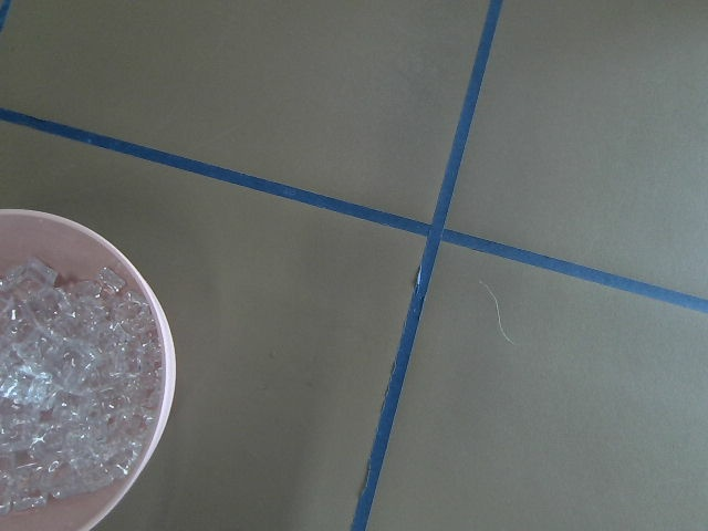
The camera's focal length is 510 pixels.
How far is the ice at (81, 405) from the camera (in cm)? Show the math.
Real size ≈ 13.9 cm
Endpoints: (81, 281), (81, 492)
Size in the image = 492 - 281 = 211 px
Depth = focal length × real size / size in the image = 510 × 13.9 / 211 = 33.6 cm
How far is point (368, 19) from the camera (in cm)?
43.5
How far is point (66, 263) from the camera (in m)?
0.35
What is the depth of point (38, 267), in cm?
35.4
